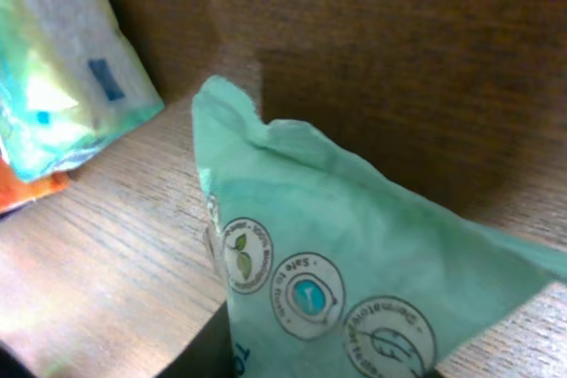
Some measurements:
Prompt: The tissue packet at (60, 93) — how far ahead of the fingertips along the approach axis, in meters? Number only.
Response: 0.023

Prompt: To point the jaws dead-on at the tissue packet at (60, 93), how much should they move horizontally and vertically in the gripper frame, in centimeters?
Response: left 6.5 and up 5.6

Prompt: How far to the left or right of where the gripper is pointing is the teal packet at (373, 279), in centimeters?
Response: right 1.4

